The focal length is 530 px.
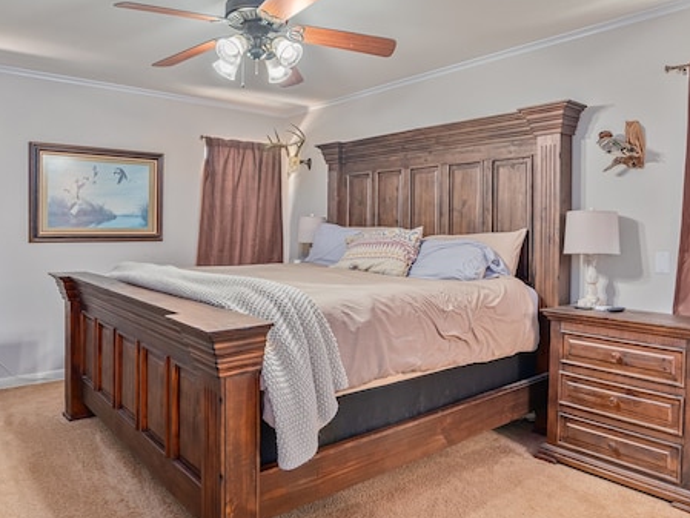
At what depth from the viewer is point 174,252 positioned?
191 inches

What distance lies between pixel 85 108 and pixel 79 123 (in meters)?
0.15

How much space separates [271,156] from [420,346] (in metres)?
3.46

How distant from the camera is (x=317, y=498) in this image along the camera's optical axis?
209 cm

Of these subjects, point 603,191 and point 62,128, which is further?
point 62,128

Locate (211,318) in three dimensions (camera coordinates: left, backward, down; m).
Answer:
(0.46, -1.79, 0.21)

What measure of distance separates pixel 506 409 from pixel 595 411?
1.46 feet

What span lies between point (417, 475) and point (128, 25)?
3.04 meters

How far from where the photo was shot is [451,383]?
274cm

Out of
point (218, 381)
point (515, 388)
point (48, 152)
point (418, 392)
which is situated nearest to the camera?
point (218, 381)

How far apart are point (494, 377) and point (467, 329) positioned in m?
0.46

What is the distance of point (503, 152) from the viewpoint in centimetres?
365

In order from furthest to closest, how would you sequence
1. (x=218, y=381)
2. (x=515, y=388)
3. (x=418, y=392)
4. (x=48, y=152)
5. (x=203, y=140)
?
(x=203, y=140), (x=48, y=152), (x=515, y=388), (x=418, y=392), (x=218, y=381)

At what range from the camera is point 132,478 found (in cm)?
254

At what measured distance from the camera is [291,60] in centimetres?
252

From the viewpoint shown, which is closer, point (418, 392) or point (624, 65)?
point (418, 392)

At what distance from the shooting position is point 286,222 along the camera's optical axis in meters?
5.62

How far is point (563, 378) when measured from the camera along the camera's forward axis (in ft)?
9.64

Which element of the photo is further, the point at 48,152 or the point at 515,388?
the point at 48,152

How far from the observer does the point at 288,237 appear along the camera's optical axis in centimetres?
564

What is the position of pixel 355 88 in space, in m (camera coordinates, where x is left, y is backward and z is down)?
(-0.09, -4.64, -1.52)

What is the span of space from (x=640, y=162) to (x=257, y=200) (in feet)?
11.1

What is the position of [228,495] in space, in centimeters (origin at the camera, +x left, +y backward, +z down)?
(38, -169, 76)
